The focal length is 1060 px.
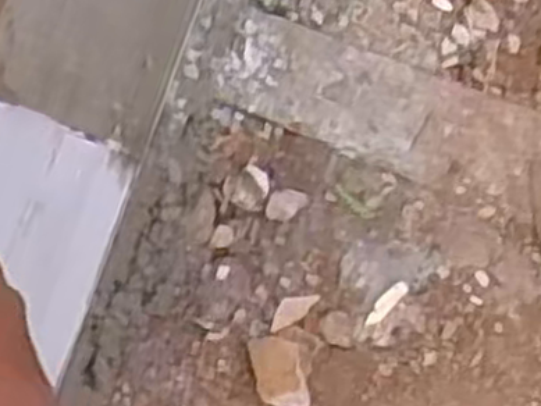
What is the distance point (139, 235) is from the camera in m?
1.281

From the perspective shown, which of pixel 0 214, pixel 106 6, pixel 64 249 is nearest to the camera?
pixel 0 214

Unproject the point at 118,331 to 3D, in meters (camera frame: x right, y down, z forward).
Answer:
(-0.182, 0.155, 1.287)

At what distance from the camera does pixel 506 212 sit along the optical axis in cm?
128.4

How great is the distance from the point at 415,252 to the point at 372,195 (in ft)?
0.291

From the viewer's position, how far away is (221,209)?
1317 mm

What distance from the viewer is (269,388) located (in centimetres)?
126.5

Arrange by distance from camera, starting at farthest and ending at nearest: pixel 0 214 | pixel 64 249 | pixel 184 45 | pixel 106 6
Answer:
pixel 184 45 → pixel 64 249 → pixel 106 6 → pixel 0 214

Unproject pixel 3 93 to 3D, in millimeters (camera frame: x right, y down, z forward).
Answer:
(-174, -71, 704)

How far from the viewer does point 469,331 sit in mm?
1267

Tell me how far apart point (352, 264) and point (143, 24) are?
16.66 inches

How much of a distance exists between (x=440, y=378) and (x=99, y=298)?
0.417m

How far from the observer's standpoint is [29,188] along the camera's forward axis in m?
0.838

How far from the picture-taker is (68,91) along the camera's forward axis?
0.879m

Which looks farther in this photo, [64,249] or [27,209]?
[64,249]

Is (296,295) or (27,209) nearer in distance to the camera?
(27,209)

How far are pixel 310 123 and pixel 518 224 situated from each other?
284 mm

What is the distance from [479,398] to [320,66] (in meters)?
0.446

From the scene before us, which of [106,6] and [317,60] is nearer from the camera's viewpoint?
[106,6]

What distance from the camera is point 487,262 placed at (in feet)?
4.196

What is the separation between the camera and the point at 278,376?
126.5cm

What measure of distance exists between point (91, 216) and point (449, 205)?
45.5cm

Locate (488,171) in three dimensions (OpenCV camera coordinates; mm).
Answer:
(268, -39, 1286)
